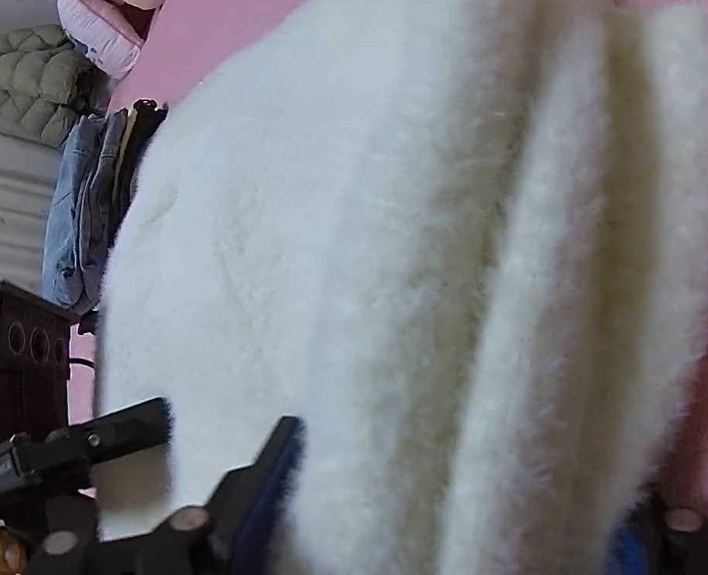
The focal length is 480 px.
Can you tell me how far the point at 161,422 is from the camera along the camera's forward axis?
16.2 cm

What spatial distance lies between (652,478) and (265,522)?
7.5 cm

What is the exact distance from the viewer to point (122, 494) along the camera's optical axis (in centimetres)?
17.1

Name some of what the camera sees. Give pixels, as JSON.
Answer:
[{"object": "garment", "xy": [403, 233]}, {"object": "green jacket", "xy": [9, 79]}]

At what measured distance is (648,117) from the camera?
8.0cm

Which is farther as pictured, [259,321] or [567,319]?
[259,321]

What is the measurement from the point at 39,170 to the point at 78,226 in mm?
1925

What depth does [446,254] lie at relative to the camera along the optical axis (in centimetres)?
7.9

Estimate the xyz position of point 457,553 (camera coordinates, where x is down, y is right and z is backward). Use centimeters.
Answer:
(4.3, 1.5, -6.6)

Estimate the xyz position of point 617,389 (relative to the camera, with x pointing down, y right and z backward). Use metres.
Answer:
(0.019, 0.047, -0.075)

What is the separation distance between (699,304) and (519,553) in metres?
0.057

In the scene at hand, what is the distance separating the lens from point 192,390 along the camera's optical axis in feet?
0.512

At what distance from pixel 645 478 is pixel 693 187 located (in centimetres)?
5.8

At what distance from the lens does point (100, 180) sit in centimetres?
52.2

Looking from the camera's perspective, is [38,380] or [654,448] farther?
[38,380]

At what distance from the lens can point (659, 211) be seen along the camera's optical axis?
0.078 metres

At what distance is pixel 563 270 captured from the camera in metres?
0.073

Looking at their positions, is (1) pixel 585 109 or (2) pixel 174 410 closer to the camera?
(1) pixel 585 109
